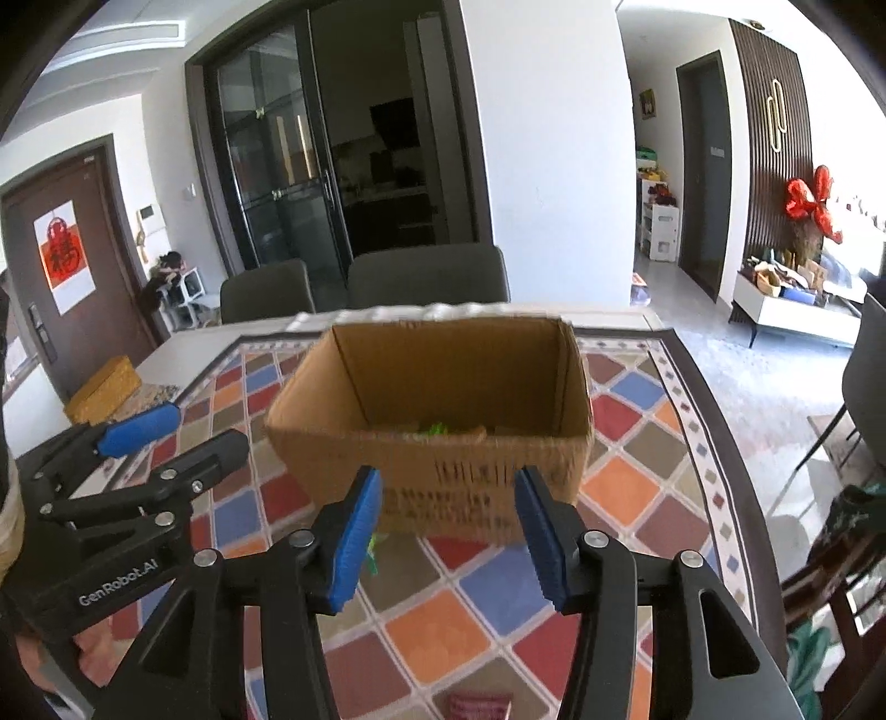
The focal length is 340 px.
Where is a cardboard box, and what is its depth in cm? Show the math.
Location: (505, 376)
Endpoints: (428, 322), (428, 534)
Apparent span = 534 - 322 = 212 px
Actual span ≈ 19.0 cm
Distance = focal length × actual span / apparent span = 340 × 19.0 / 212 = 30.5 cm
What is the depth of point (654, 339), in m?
0.502
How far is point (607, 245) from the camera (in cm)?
119.5
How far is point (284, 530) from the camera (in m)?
0.310
